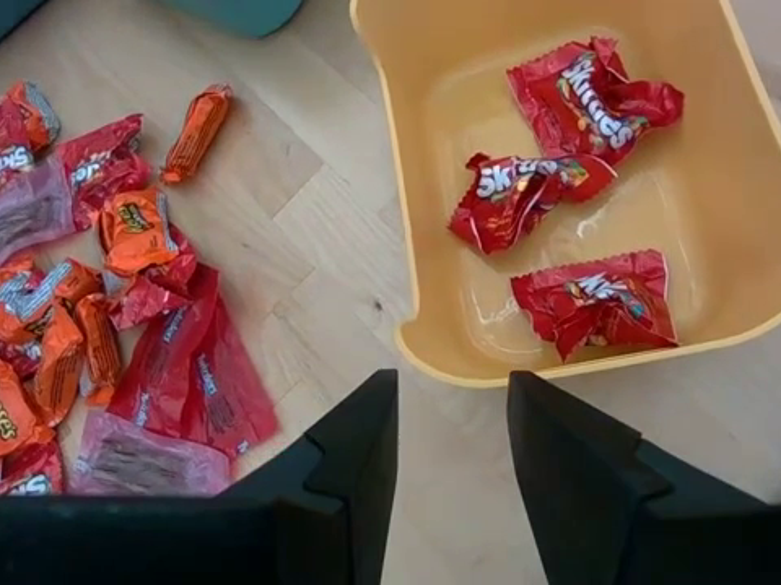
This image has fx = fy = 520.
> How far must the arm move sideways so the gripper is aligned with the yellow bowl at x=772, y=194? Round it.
right: 12 cm
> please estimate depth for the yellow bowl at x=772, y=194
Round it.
roughly 18 cm
